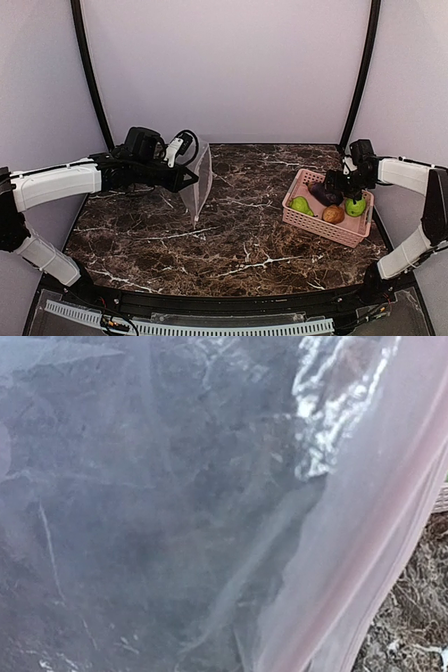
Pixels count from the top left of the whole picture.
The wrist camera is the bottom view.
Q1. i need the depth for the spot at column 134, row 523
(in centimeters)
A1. 28.3 centimeters, roughly.

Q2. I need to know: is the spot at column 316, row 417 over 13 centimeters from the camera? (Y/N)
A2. Y.

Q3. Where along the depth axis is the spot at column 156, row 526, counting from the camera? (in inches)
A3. It's roughly 11.2 inches from the lens.

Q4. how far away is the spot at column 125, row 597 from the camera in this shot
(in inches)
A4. It's about 10.3 inches away.

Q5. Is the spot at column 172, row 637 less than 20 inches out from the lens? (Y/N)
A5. Y.

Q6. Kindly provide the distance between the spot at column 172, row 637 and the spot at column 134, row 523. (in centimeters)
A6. My estimate is 8.7 centimeters.

